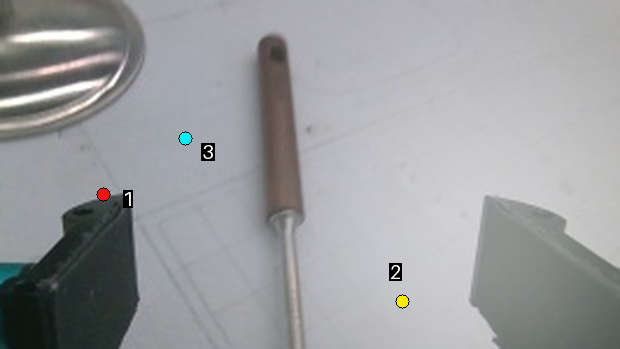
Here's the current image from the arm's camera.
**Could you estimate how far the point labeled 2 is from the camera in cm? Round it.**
22 cm from the camera.

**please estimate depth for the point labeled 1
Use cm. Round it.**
Depth: 22 cm.

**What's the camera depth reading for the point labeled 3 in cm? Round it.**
It's about 25 cm away.

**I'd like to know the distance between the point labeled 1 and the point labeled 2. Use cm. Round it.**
I'd say 14 cm.

